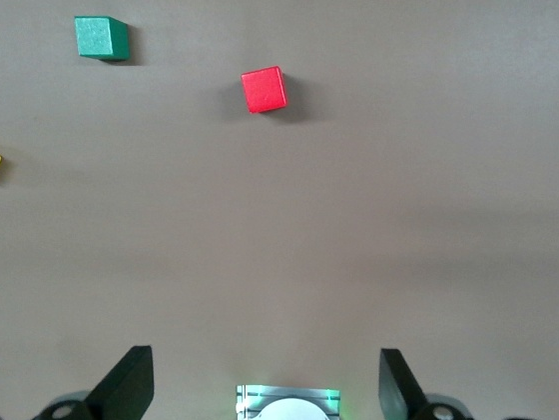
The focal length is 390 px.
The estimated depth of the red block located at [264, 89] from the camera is 514 mm.
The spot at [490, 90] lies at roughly 551 mm from the camera.
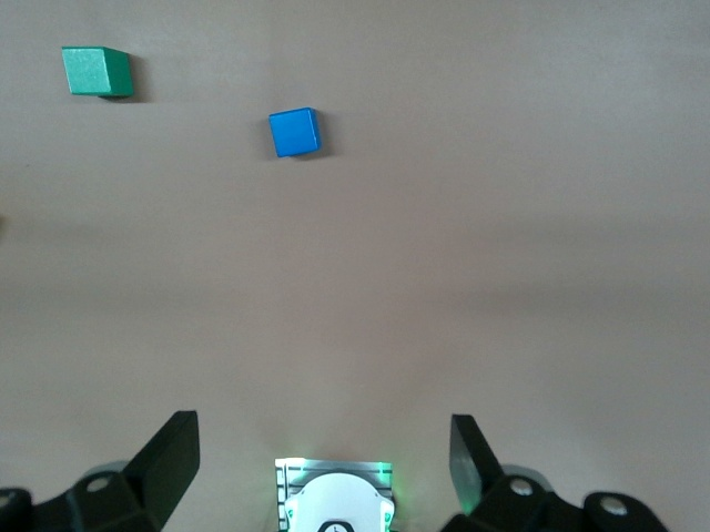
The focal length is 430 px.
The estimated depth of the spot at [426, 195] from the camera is 564 mm.
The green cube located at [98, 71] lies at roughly 481 mm from the camera.
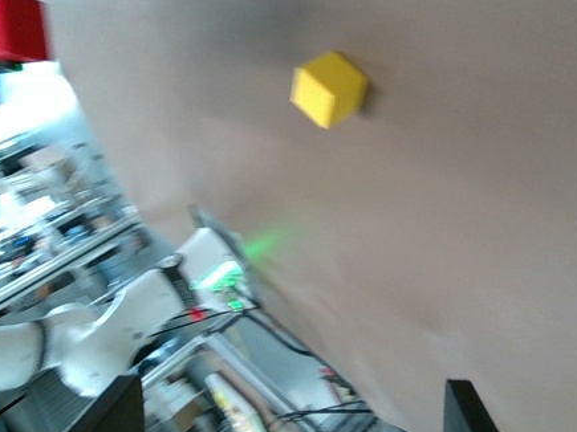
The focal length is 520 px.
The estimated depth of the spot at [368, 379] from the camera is 916 mm.
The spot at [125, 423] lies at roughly 141 mm from the camera.
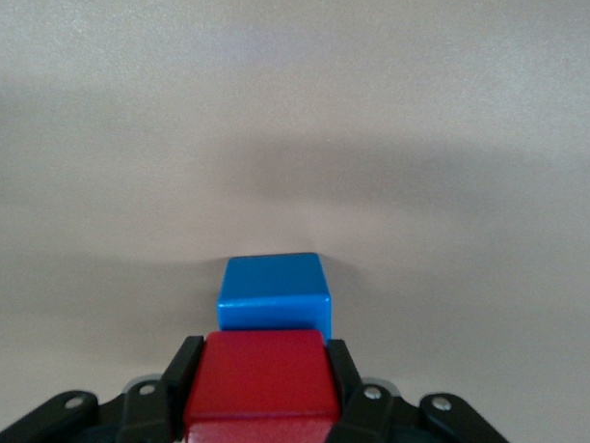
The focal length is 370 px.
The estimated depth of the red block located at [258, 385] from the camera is 126 mm.
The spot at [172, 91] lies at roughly 174 mm from the camera.
